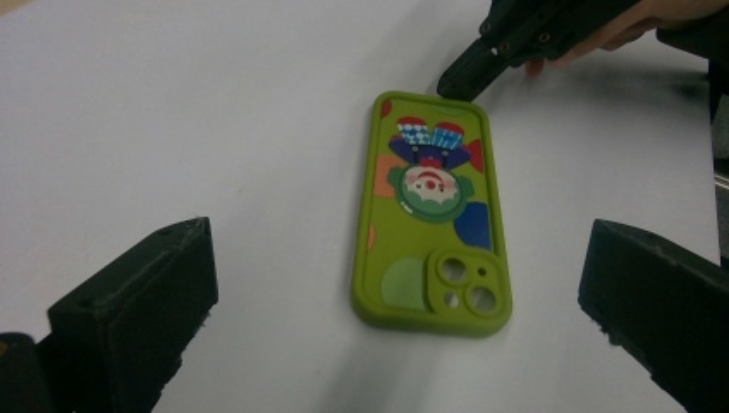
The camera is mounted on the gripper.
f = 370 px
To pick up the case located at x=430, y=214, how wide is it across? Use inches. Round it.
roughly 3 inches
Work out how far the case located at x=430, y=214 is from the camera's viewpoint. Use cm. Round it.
Somewhere near 19 centimetres.
